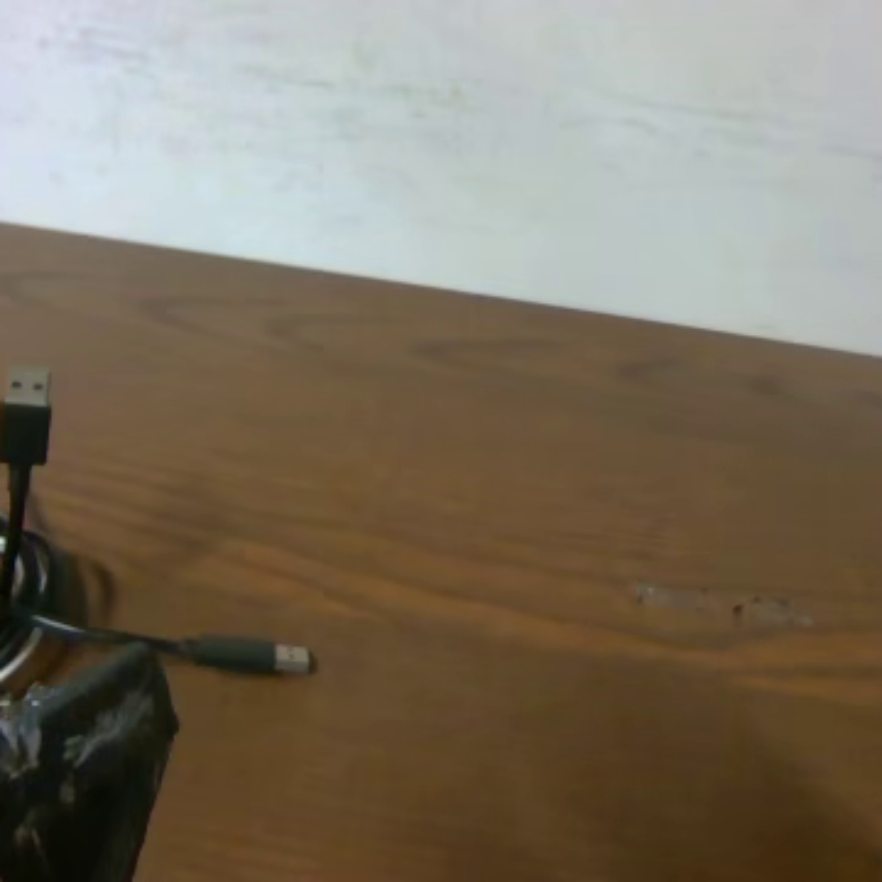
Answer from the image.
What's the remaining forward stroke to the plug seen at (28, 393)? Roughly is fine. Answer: 7 in.
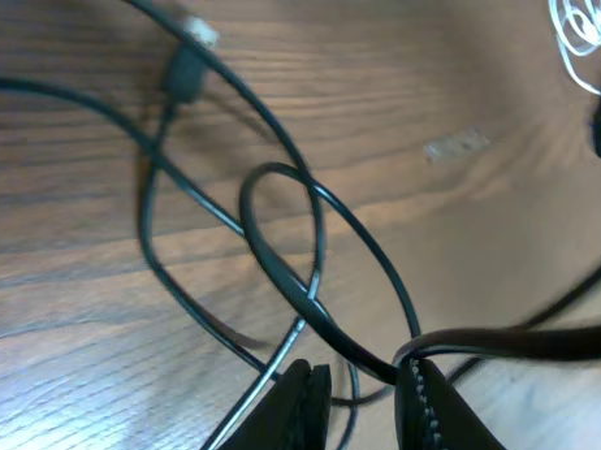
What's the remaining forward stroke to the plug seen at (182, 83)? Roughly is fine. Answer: 5 in.
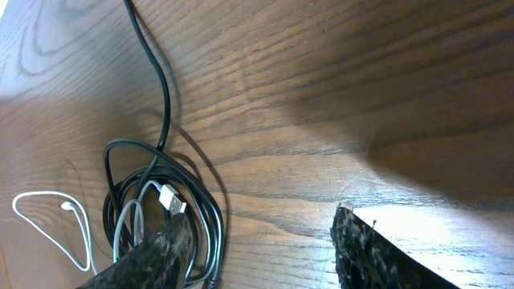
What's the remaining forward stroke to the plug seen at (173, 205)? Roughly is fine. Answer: 3 in.
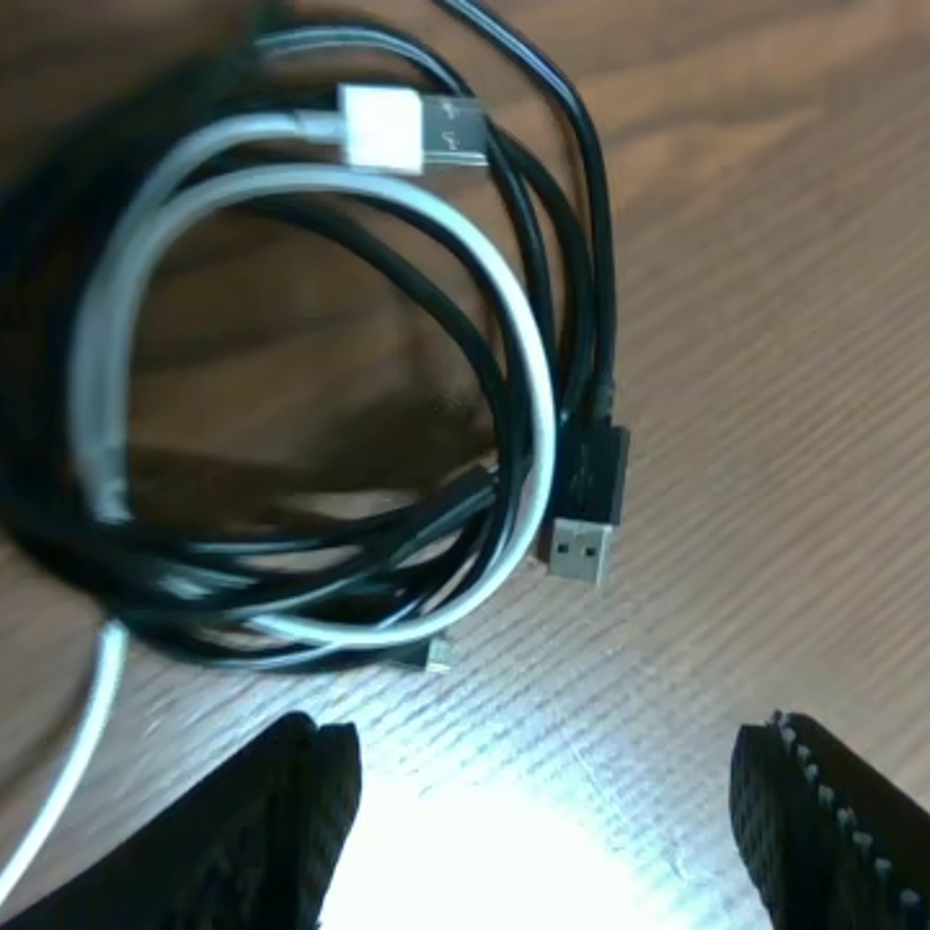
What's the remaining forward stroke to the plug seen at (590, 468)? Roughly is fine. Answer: 3 in.
